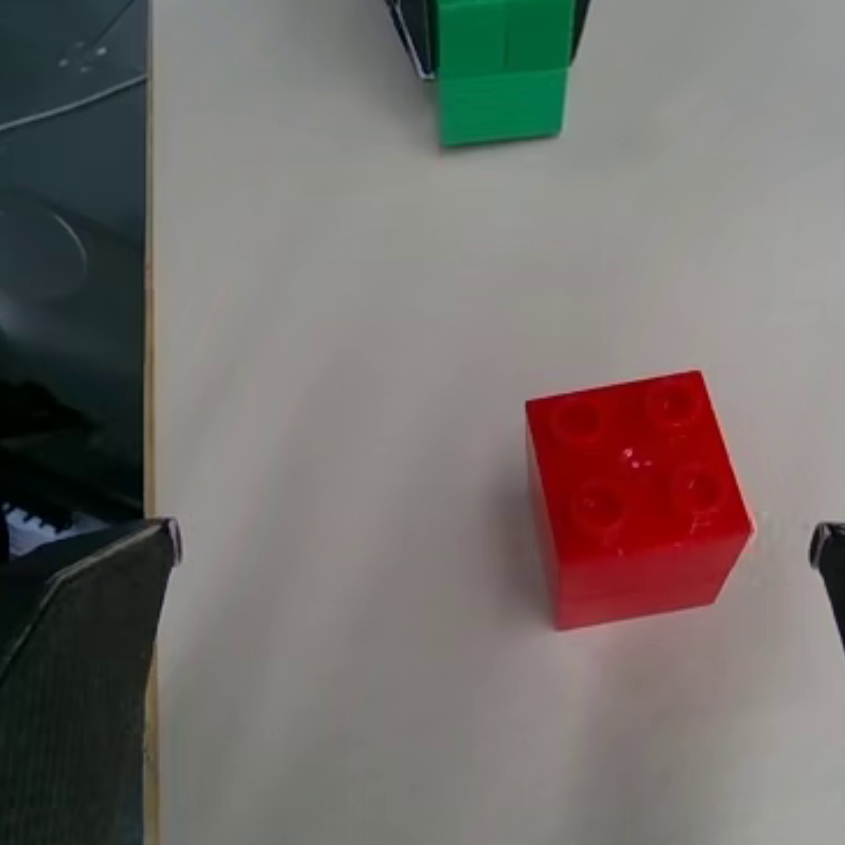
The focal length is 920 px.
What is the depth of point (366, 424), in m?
0.19
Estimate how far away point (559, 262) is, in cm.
21.1
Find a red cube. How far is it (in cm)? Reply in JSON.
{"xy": [635, 496], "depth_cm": 14.3}
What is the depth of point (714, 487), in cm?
14.3
